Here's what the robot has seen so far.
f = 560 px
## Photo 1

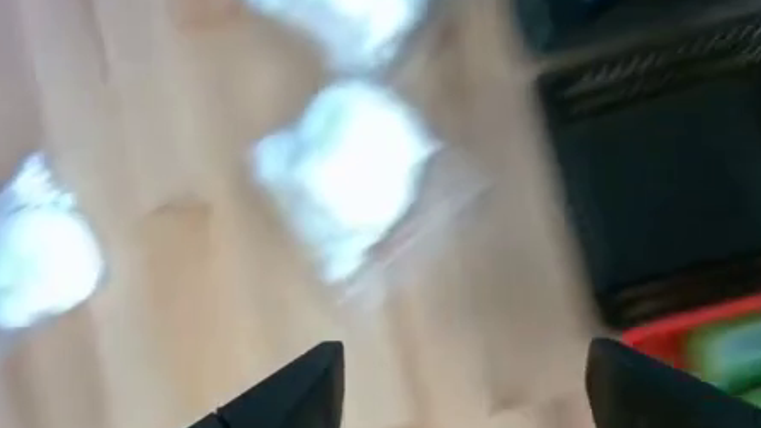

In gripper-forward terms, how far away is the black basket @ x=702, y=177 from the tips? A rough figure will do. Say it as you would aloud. Seven inches.
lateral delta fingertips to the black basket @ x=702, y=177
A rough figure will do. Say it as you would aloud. Right five inches.
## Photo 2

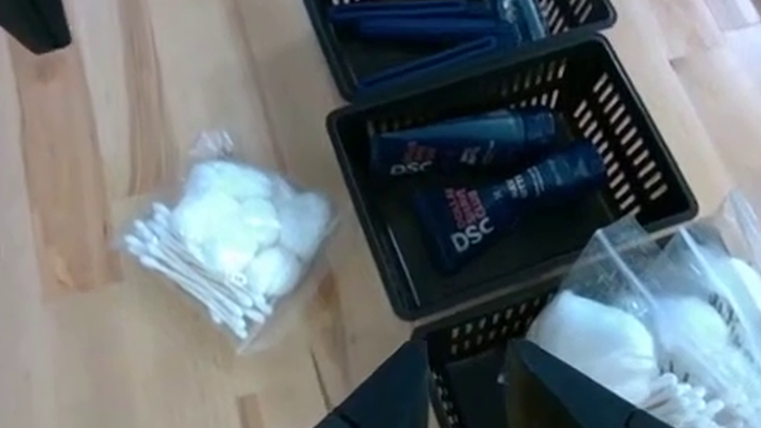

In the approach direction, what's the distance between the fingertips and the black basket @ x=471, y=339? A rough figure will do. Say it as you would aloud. Six inches.
